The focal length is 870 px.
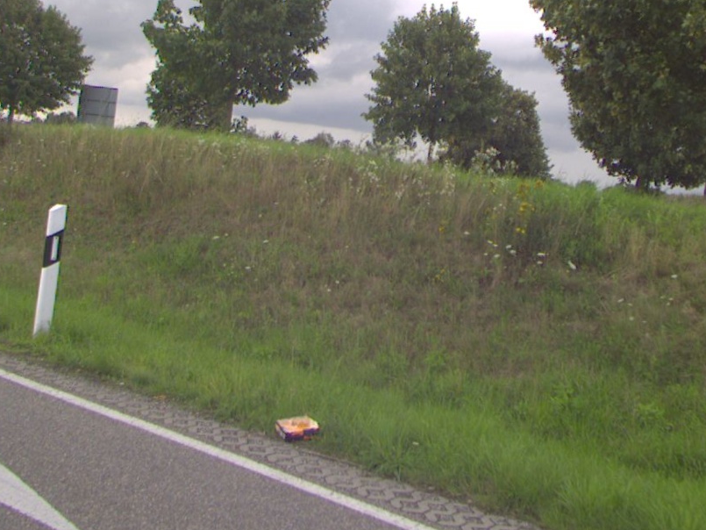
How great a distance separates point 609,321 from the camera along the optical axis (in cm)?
744

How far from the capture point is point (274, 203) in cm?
1055

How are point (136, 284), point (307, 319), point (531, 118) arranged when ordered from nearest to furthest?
1. point (307, 319)
2. point (136, 284)
3. point (531, 118)

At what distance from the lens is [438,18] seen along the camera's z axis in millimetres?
42008

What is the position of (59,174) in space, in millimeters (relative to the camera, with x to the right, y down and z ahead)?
(-4266, -1277, 12528)

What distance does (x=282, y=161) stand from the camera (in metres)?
11.7

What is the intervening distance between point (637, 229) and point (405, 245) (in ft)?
7.65

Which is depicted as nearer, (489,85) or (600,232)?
(600,232)

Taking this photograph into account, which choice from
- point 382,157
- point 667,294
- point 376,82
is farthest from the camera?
point 376,82

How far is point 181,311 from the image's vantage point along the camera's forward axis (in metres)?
8.70

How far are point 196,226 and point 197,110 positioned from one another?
69635 mm

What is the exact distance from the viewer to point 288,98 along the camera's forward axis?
20266mm

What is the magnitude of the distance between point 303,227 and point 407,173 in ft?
4.88

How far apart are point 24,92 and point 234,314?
2126 inches

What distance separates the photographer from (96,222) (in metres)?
11.1

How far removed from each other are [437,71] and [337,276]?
110ft

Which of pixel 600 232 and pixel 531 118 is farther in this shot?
pixel 531 118

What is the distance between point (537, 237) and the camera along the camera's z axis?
847 centimetres

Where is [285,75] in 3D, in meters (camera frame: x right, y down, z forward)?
(-1.59, -4.29, 20.13)

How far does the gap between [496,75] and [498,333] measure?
1435 inches

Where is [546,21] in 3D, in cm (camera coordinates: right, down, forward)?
(434, -526, 1901)

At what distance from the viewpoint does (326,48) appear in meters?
20.3

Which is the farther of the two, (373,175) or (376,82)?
(376,82)
